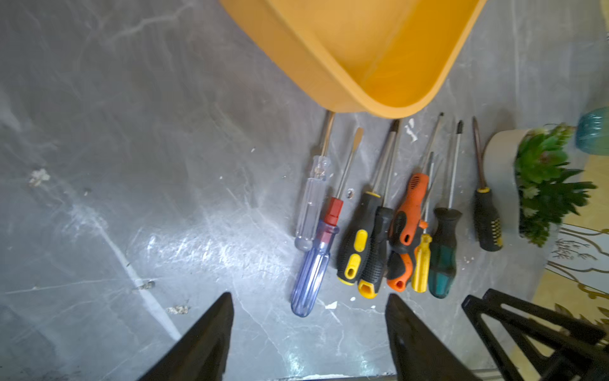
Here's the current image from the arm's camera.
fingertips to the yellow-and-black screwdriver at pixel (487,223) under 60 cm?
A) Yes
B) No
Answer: A) Yes
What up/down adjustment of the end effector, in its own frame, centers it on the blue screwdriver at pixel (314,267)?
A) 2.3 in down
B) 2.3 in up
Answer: A) 2.3 in down
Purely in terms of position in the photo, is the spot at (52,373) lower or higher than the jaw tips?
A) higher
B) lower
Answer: B) lower
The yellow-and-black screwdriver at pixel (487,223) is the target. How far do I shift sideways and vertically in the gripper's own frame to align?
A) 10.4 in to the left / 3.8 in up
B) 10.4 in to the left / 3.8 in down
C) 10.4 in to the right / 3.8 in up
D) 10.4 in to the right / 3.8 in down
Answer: D) 10.4 in to the right / 3.8 in down
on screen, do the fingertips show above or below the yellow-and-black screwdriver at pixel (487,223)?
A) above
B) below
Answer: B) below
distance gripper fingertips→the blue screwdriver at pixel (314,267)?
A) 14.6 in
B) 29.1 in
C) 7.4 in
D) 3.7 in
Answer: D) 3.7 in
